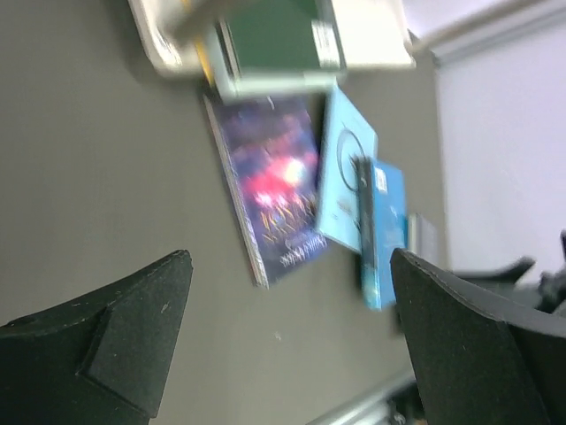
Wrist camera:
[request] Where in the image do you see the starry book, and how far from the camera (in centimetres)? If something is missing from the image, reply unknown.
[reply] <274, 189>, 40 cm
